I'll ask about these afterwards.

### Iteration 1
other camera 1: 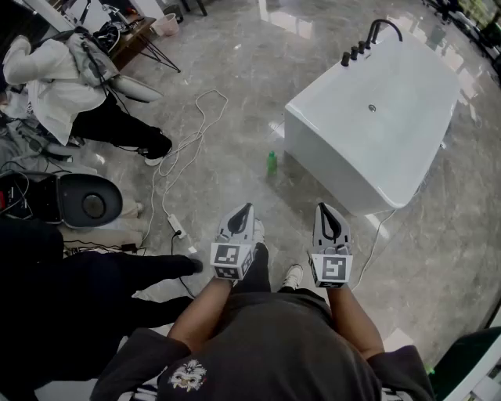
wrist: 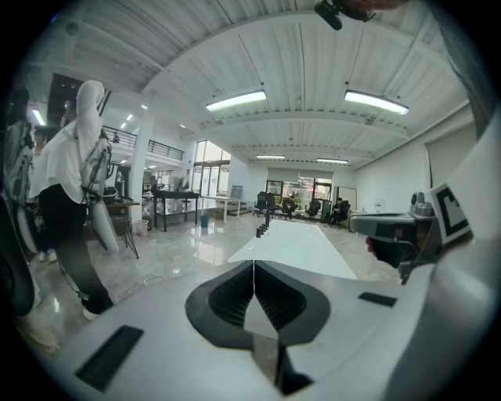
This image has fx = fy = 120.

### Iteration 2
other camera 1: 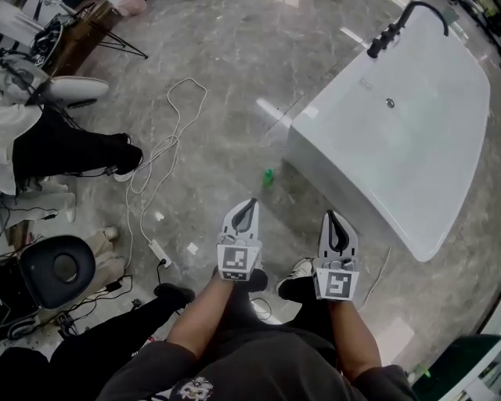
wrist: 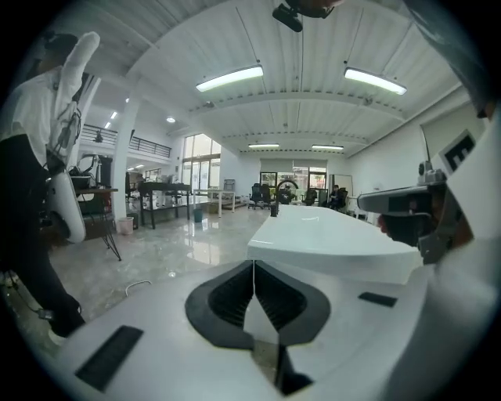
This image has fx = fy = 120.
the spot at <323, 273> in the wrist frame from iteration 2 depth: 0.31 meters
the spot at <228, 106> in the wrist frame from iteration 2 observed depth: 2.34 meters
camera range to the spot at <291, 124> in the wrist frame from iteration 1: 2.77 meters
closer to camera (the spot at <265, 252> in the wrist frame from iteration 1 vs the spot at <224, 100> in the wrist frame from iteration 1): the spot at <265, 252> in the wrist frame from iteration 1
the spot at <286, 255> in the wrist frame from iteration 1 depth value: 0.81 meters
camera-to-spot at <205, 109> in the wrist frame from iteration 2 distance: 2.50 meters
